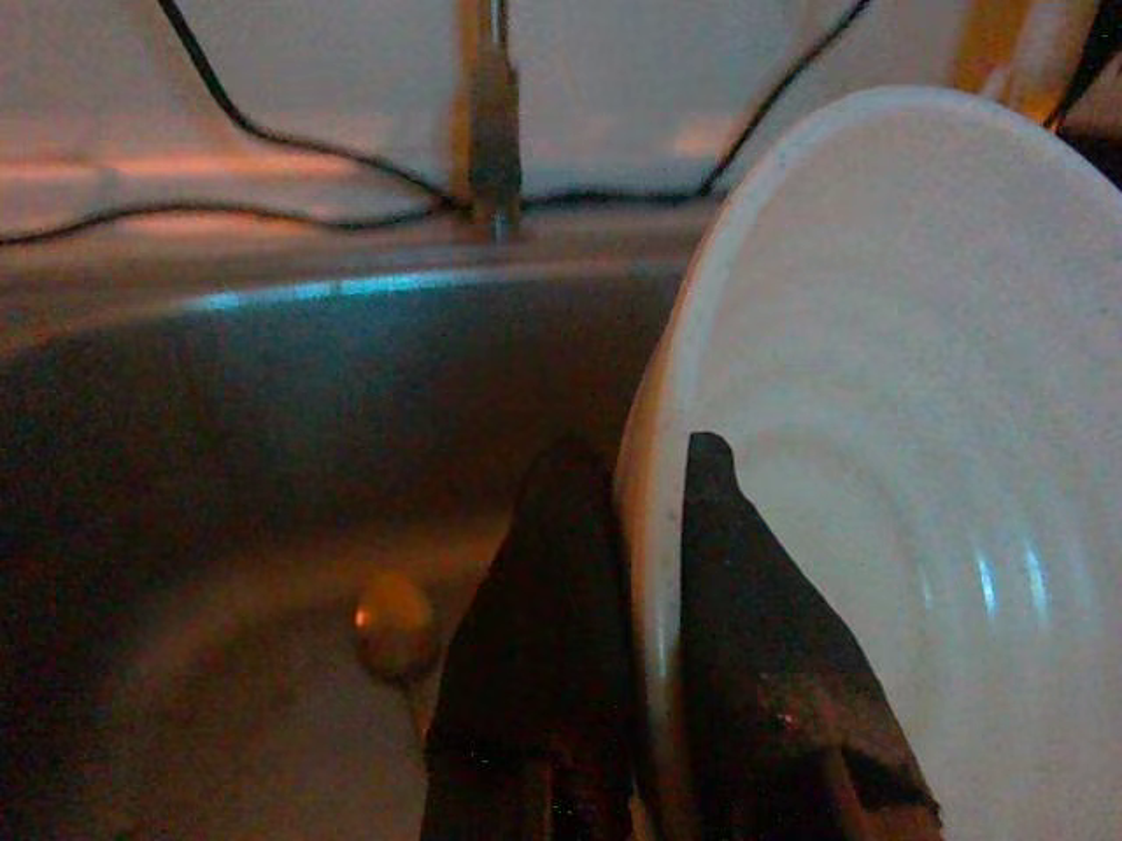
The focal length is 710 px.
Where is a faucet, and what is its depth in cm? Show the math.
Pixel: (493, 153)
Endpoints: (470, 120), (518, 120)
Size in pixels = 518 − 470 = 48 px
Physical size ≈ 2.3 cm
Distance = focal length × physical size ÷ size in pixels = 710 × 2.3 ÷ 48 = 34.0 cm
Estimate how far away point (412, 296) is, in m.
0.348
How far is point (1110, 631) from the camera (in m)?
0.152
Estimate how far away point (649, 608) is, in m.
0.067
